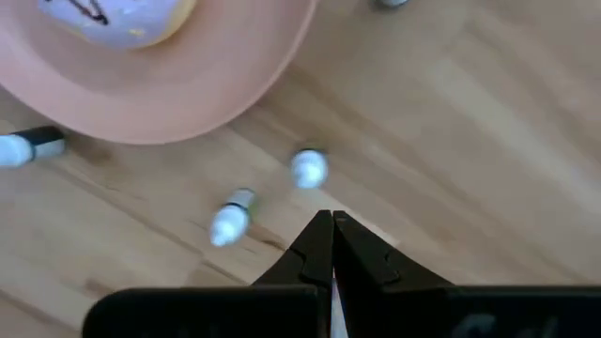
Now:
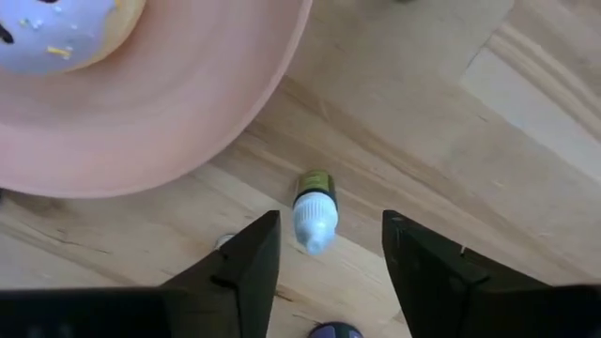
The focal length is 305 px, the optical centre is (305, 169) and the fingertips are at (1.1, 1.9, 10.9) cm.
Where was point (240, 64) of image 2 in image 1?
[261, 51]
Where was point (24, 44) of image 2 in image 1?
[115, 27]
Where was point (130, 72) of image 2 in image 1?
[179, 54]
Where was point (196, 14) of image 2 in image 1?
[231, 13]
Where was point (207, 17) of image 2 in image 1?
[239, 15]
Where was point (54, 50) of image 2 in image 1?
[133, 32]
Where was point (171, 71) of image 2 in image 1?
[208, 55]
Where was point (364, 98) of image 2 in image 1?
[355, 85]
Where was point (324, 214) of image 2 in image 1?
[315, 165]
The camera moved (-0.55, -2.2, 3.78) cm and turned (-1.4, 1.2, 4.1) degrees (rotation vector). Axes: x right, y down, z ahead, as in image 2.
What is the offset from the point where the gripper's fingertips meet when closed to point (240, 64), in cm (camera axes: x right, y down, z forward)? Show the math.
Match in image 1: (261, 51)
Lens distortion: small
Corrected for the turn = (261, 51) rotated by (1.4, -1.2, -4.1) degrees = (245, 46)
Disparity in y = 46 − 64 = -18 px
Pixels from centre = 46 − 169 = -123 px
Depth = (focal length × move down − pixels from centre × move ahead) ÷ disparity = (305 × (-2.2) − (-123) × 3.78) ÷ (-18) = (-671 − (-464.94)) ÷ (-18) = -206.06 ÷ (-18) = 11.4 cm
Right of the camera = (x − centre x) × depth ÷ focal length = (240 − 305) × 11.4 ÷ 305 = -2.4 cm
Down from the camera = (y − centre y) × depth ÷ focal length = (64 − 169) × 11.4 ÷ 305 = -3.9 cm
From the fingertips = (right, down, depth) − fingertips = (-2.4, -3.9, 11.4) − (1.1, 1.9, 10.9) = (-3.5, -5.8, 0.5) cm
Is that point where the fingertips would close? no
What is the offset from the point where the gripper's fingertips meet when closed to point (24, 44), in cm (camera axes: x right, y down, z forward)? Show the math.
Match in image 1: (115, 27)
Lens distortion: small
Corrected for the turn = (115, 27) rotated by (1.4, -1.2, -4.1) degrees = (94, 30)
Disparity in x = 94 − 24 = 70 px
Pixels from centre = 94 − 305 = -211 px
Depth = (focal length × move right − pixels from centre × move ahead) ÷ disparity = (305 × (-0.55) − (-211) × 3.78) ÷ 70 = (-167.75 − (-797.58)) ÷ 70 = 629.83 ÷ 70 = 9.0 cm
Right of the camera = (x − centre x) × depth ÷ focal length = (24 − 305) × 9.0 ÷ 305 = -8.3 cm
Down from the camera = (y − centre y) × depth ÷ focal length = (44 − 169) × 9.0 ÷ 305 = -3.7 cm
From the fingertips = (right, down, depth) − fingertips = (-8.3, -3.7, 9.0) − (1.1, 1.9, 10.9) = (-9.4, -5.6, -1.9) cm
Is that point where the fingertips would close? no
